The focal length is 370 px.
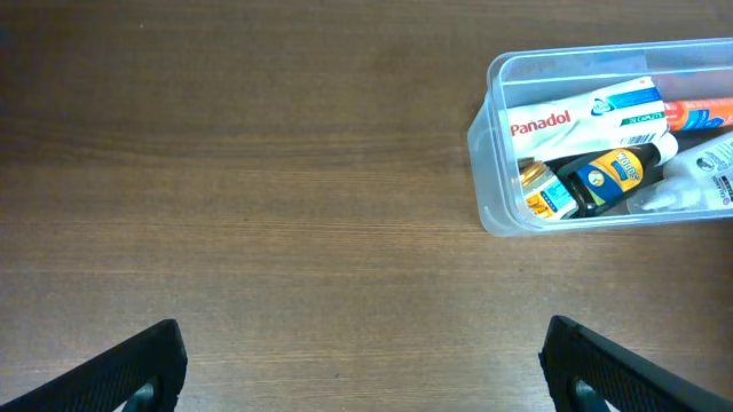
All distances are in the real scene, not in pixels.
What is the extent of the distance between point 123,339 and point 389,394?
0.226 metres

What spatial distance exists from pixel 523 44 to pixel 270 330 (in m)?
0.376

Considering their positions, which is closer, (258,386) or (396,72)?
(258,386)

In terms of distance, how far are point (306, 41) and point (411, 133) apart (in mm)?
144

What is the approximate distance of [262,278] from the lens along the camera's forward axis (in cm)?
32.2

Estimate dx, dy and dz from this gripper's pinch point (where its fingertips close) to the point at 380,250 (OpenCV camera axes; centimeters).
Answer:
(1.2, 0.5, 23.6)

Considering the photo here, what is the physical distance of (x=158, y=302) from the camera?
31.4 cm

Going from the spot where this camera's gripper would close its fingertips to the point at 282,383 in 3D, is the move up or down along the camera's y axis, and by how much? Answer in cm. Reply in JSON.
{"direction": "down", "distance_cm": 11.1}

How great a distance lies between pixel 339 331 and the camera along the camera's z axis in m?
0.315

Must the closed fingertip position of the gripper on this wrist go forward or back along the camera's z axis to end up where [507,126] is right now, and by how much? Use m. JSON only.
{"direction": "forward", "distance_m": 0.163}

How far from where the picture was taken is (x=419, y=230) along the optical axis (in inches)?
13.27

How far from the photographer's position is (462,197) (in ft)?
1.135

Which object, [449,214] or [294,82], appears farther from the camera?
[294,82]

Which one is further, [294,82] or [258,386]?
[294,82]

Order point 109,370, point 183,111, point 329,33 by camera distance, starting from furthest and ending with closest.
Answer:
point 329,33 → point 183,111 → point 109,370

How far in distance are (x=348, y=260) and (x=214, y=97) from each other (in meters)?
0.204

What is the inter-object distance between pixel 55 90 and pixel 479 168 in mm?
408

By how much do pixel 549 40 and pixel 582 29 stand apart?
4.2 centimetres

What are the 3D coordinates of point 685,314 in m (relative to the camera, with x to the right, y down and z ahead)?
(0.284, 0.096, 0.329)

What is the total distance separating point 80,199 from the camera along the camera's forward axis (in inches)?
13.04

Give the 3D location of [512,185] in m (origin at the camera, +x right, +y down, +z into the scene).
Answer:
(0.095, -0.014, 0.245)

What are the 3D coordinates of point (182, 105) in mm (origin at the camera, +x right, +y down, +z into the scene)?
(-178, -97, 356)

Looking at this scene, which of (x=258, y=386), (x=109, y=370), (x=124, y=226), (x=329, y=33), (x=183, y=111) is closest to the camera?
(x=109, y=370)

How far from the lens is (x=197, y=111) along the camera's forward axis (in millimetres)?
355

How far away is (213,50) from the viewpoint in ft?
1.219

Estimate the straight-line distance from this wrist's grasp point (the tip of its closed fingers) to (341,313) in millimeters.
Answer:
231

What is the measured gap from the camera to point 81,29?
37.2cm
